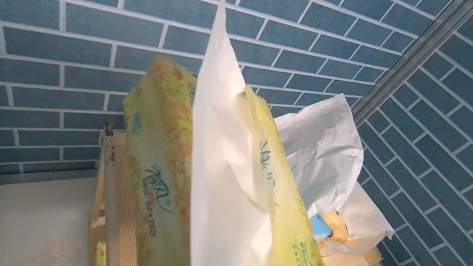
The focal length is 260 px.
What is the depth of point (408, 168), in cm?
63.7
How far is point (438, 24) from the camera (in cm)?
56.5
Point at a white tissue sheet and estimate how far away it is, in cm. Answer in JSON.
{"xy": [319, 134], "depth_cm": 27.8}
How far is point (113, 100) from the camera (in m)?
0.420
